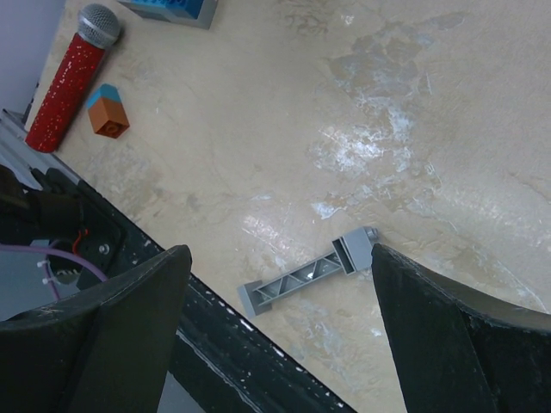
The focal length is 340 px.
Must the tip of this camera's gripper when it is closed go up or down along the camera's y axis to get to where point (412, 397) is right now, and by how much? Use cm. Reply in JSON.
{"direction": "down", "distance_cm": 4.0}

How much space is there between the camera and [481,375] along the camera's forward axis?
0.068 meters

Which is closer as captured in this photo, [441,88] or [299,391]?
[441,88]

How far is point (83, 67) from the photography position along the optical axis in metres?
0.457

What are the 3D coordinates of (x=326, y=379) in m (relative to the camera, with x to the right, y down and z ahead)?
(0.041, 0.155, 0.310)

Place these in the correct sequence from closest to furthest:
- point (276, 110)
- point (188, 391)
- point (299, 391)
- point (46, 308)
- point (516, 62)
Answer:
point (46, 308)
point (516, 62)
point (299, 391)
point (276, 110)
point (188, 391)

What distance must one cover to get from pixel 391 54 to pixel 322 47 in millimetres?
68

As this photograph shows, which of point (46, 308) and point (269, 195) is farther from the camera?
point (269, 195)

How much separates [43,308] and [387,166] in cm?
26.7

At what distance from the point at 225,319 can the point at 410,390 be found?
0.280 metres

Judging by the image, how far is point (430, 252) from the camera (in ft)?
0.899

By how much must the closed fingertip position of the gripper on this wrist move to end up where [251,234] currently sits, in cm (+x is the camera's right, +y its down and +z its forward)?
(-3.0, 0.6, 20.4)

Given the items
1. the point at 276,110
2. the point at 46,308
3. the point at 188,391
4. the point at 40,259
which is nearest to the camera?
the point at 46,308

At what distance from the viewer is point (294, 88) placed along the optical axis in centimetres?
33.8

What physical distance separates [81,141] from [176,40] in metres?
0.212

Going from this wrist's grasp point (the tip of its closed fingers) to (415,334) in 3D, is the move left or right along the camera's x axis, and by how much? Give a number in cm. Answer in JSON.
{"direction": "right", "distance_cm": 4.1}

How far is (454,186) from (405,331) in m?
0.196

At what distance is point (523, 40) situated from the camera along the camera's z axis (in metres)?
0.252

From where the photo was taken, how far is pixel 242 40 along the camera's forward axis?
1.216 ft

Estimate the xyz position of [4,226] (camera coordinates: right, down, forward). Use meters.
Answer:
(-0.307, 0.017, 0.370)

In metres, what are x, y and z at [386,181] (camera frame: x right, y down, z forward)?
(0.090, -0.027, 0.293)

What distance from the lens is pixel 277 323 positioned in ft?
1.099

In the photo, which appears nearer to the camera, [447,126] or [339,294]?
[447,126]

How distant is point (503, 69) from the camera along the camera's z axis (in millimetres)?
256

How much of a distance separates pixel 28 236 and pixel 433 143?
454 millimetres

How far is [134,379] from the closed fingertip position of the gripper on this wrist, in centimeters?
7.4

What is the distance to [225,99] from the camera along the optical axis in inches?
14.87
